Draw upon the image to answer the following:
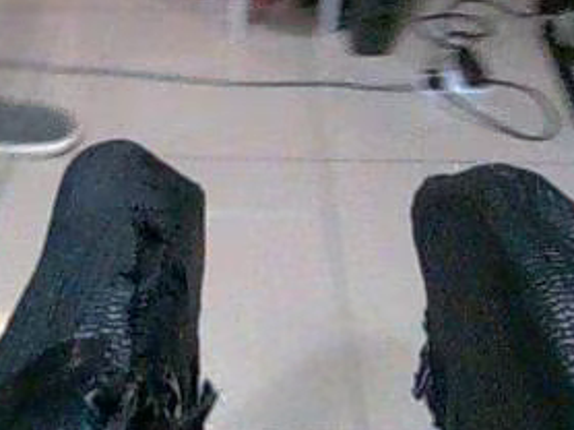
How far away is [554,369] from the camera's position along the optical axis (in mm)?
68

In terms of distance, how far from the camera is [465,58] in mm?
1572

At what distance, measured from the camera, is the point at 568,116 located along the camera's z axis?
1561mm

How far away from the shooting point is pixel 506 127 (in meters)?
1.53

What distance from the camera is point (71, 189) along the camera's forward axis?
0.09 m

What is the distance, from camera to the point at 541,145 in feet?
4.91
